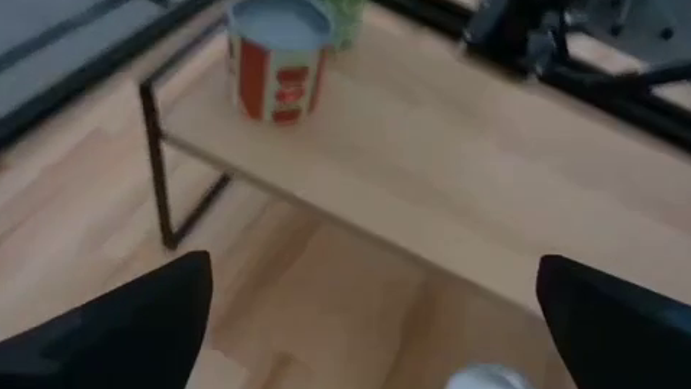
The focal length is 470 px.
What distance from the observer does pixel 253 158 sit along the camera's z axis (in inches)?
11.21

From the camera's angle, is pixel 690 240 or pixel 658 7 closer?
pixel 690 240

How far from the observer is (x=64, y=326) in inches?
2.67

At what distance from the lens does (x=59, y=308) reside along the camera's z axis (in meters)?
0.35

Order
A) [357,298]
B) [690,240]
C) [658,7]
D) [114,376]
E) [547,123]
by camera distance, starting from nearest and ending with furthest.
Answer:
[114,376] < [690,240] < [547,123] < [357,298] < [658,7]

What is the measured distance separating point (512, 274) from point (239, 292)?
0.719 ft

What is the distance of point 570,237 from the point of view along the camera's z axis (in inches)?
11.94

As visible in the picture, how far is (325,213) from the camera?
0.901 feet

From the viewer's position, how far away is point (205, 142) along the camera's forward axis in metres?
0.28

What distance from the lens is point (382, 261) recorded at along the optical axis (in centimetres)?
43.4

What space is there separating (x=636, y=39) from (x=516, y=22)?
2.23 metres

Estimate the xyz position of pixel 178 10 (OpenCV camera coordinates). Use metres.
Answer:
(-0.203, -0.223, 0.566)

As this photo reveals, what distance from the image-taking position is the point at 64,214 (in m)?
0.39

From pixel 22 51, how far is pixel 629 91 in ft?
6.17

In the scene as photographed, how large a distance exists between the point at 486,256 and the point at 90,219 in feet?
1.06

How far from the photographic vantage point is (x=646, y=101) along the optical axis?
67.4 centimetres

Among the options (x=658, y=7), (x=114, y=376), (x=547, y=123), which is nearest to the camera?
(x=114, y=376)

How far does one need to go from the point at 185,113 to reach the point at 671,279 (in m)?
0.33

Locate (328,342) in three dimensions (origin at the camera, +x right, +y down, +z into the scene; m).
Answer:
(-0.014, 0.119, 0.377)

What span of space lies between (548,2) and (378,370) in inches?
19.95

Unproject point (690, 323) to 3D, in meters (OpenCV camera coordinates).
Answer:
(0.053, 0.020, 0.071)

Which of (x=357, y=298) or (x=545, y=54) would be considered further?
(x=545, y=54)

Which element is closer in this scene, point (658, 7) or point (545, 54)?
point (545, 54)
